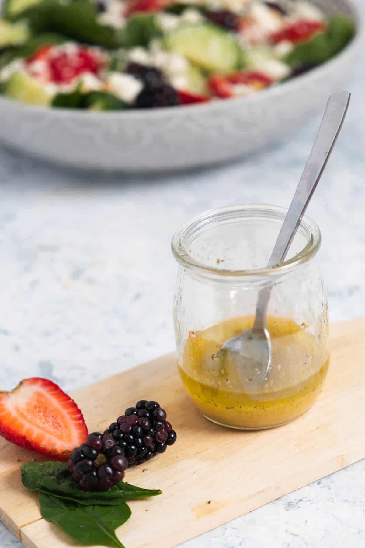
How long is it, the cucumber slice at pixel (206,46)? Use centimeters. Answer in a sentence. The real-world length of the cucumber slice at pixel (206,46) comes to approximately 5.3 cm.
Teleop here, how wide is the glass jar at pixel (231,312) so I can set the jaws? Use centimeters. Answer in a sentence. Width-wise, the glass jar at pixel (231,312) comes in at 6.5 cm.
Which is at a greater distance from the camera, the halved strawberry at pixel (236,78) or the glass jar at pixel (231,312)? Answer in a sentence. Out of the halved strawberry at pixel (236,78) and the glass jar at pixel (231,312), the one further from the camera is the halved strawberry.
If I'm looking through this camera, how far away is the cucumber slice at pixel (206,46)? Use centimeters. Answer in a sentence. Measured from the camera, the cucumber slice at pixel (206,46) is 74.4 cm away.
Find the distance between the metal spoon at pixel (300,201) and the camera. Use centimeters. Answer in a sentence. From where the picture was taken, the metal spoon at pixel (300,201) is about 44.9 cm away.
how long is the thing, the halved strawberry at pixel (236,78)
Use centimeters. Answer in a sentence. Measured along its longest side, the halved strawberry at pixel (236,78) is about 4.1 cm.
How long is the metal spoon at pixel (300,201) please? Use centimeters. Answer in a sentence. Lengthwise, the metal spoon at pixel (300,201) comes in at around 12.1 cm.
